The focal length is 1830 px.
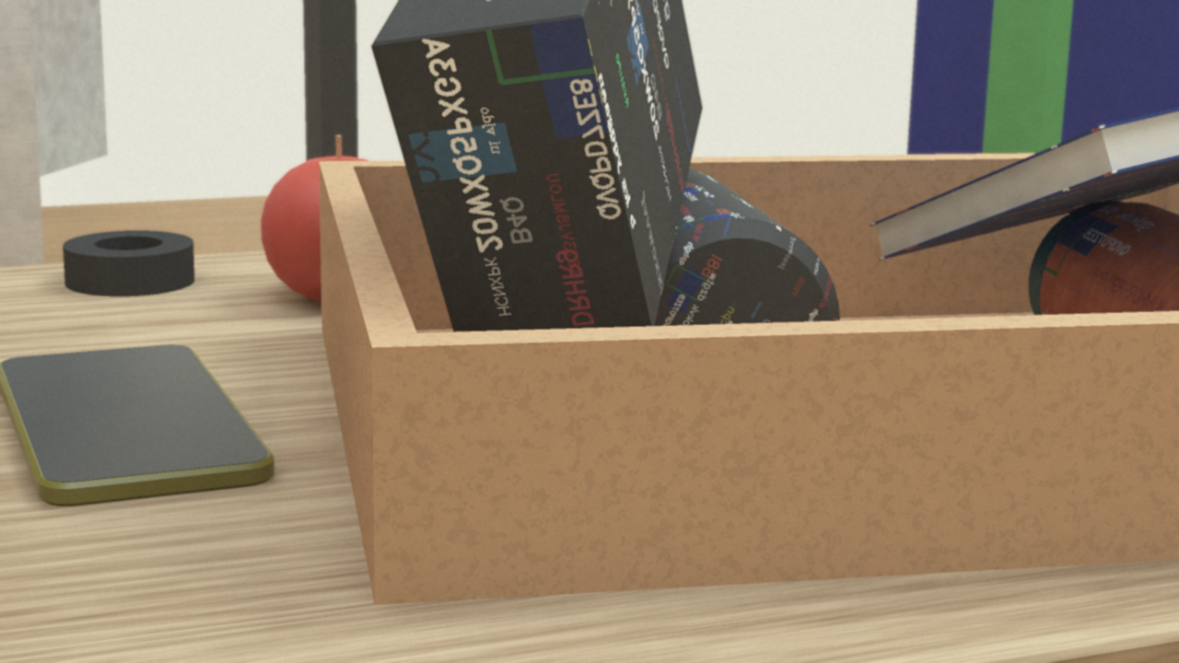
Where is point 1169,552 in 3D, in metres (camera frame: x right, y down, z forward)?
(0.177, 0.068, 0.558)

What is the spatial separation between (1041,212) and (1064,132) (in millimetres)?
3007

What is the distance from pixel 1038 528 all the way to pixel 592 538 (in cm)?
13.6

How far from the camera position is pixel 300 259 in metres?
0.82

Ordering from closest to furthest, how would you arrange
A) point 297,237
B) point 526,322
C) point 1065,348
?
point 1065,348 < point 526,322 < point 297,237

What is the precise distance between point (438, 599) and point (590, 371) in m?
0.08

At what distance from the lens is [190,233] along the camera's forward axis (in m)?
4.68

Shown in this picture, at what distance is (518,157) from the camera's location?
1.819ft

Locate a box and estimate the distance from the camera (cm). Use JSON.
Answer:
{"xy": [544, 152], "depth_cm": 55.2}

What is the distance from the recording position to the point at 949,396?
531 millimetres

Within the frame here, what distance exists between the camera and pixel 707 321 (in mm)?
636

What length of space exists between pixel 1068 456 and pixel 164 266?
1.535 ft

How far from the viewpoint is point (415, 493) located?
0.51 metres

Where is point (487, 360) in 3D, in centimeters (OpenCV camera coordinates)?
(-2.8, 0.8, 50.2)

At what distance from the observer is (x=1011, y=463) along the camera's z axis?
1.772ft

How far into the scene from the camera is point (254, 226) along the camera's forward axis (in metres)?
4.79

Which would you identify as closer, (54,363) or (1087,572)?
(1087,572)
